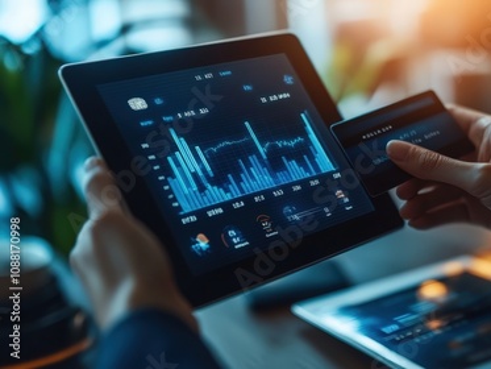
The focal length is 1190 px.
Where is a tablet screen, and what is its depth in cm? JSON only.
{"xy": [234, 157], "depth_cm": 90.5}
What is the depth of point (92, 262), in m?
0.78
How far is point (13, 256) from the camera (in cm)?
93.4
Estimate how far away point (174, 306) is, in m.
0.76
